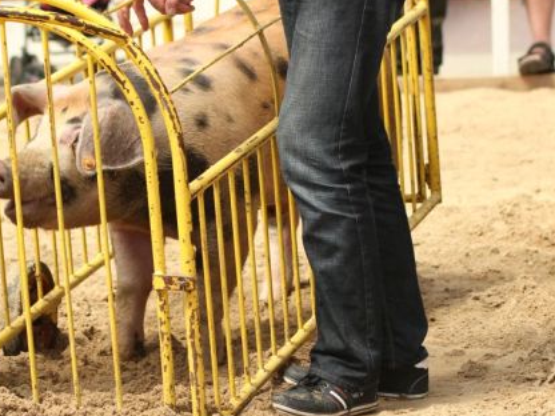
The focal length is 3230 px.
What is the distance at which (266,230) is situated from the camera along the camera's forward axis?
8719 millimetres

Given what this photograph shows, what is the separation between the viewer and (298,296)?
8838 mm

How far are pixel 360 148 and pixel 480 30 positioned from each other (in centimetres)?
1568

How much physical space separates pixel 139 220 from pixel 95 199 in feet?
1.05

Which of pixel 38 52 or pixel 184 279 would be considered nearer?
pixel 184 279

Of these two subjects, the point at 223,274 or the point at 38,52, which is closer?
the point at 223,274

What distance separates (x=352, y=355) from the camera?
26.5 feet

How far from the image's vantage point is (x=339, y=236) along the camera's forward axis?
7888 mm

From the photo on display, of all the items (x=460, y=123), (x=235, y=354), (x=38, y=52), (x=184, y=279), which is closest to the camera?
(x=184, y=279)

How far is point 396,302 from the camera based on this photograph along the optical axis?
831cm

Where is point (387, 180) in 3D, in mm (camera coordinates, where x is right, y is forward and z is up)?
(280, 8213, 70)

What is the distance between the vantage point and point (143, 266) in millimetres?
9655

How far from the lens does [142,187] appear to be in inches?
344

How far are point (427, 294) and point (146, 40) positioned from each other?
24.4 ft

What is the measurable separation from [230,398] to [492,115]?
8550mm

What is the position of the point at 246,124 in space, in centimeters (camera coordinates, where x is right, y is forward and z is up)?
(-9, 925, 24)

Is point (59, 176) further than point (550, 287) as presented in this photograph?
No

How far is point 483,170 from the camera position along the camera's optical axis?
14474 mm

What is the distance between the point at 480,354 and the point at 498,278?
5.57ft

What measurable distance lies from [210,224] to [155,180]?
1644 mm

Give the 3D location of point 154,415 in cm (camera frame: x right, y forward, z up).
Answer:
(-29, 766, -49)

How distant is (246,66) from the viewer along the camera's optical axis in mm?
9553

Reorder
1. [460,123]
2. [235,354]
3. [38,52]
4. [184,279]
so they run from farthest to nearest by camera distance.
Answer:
[38,52] > [460,123] > [235,354] > [184,279]
